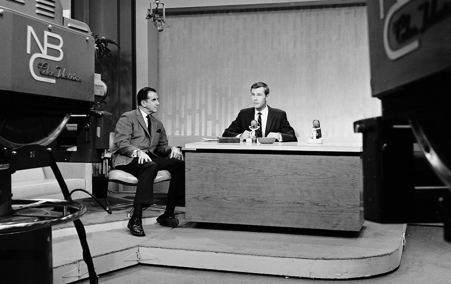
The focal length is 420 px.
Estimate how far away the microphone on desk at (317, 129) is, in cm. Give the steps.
Endpoints: (317, 119), (317, 138)
Real size ~ 15.4 cm
Size in pixels = 138 - 119 = 19 px
Depth = focal length * real size / size in pixels = 420 * 15.4 / 19 = 340.4 cm
